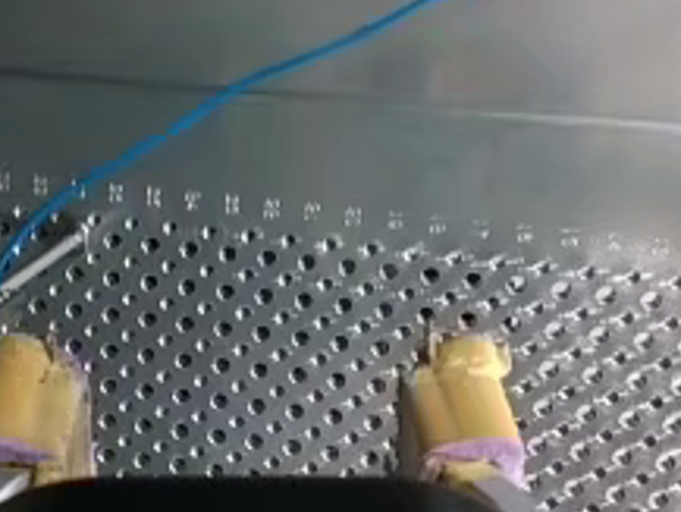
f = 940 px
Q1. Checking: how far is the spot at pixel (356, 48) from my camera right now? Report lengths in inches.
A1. Depth: 17.2 inches.

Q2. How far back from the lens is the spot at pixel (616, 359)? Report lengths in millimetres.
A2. Its depth is about 472 millimetres.

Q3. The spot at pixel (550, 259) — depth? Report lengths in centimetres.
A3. Maybe 45.8 centimetres.

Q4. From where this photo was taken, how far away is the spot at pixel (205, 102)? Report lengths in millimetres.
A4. It's about 447 millimetres away.

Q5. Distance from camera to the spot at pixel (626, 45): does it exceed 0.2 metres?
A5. Yes.

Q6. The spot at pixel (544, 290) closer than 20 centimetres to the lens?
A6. No.

